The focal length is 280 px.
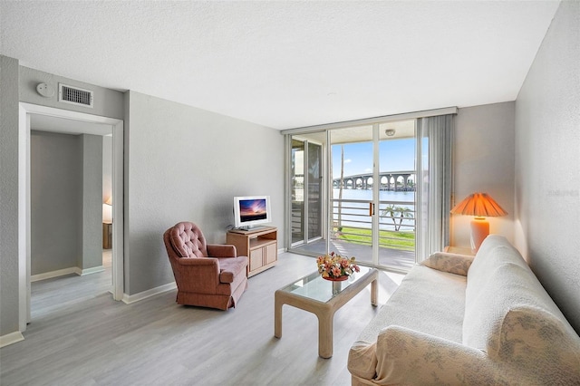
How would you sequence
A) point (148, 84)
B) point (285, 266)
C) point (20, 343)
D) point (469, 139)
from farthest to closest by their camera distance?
point (285, 266) → point (469, 139) → point (148, 84) → point (20, 343)

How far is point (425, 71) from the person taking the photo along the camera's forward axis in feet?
8.35

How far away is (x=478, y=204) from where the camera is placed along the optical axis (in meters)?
3.27

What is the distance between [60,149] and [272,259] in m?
3.59

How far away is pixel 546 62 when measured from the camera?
6.10ft

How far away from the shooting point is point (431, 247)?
12.7 feet

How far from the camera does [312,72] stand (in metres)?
2.61

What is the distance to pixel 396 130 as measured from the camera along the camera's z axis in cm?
465

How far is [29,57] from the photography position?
231 centimetres

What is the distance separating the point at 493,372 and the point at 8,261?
3.43 metres

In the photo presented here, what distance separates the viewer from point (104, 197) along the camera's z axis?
5.39 m

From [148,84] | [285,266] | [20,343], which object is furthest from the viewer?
[285,266]

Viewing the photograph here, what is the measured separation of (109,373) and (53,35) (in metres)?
2.45

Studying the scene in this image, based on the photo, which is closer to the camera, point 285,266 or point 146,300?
point 146,300

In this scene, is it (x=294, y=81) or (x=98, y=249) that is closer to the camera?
(x=294, y=81)

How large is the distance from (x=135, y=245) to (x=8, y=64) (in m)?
1.97

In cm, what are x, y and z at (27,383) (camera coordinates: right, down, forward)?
(-176, 128, 184)

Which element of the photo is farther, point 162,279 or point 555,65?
point 162,279

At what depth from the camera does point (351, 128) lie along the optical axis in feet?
15.8

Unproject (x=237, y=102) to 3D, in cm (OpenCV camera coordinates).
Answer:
(-68, -117, 357)

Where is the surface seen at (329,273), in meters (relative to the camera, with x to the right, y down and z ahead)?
(0.37, 0.75, 2.59)

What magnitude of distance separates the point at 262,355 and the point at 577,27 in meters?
2.71

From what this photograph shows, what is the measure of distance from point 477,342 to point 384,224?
3.40 metres
